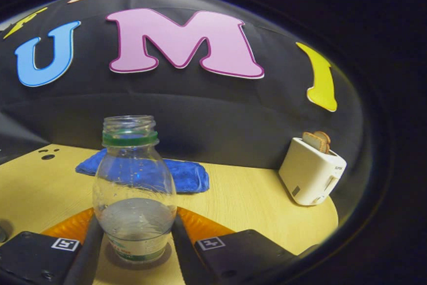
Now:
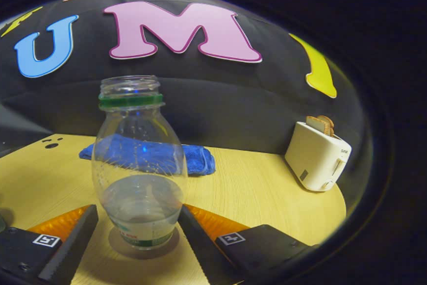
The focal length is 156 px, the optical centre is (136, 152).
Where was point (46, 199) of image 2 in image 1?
[43, 213]
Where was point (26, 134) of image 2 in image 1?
[23, 143]
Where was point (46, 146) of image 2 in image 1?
[42, 157]
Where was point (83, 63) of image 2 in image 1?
[83, 74]
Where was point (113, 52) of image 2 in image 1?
[113, 65]
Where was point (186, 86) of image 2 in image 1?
[185, 102]
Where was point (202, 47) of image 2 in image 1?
[204, 62]
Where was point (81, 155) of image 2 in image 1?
[78, 169]
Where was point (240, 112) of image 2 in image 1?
[237, 129]
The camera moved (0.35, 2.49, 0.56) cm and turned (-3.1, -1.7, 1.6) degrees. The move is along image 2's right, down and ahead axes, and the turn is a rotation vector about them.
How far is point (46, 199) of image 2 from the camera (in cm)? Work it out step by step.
Match in image 1: (43, 213)
Lens distortion: too large to triangulate
Depth ~ 25.5 cm
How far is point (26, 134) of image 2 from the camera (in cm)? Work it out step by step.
Match in image 1: (23, 143)
Lens distortion: too large to triangulate
Depth ~ 58.6 cm
